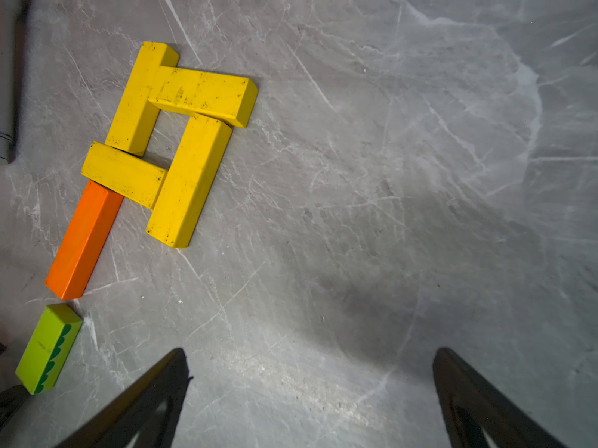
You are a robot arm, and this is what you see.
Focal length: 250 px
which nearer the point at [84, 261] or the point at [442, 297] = point at [442, 297]
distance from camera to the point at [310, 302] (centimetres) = 16
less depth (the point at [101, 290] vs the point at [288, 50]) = point at [288, 50]
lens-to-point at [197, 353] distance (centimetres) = 18
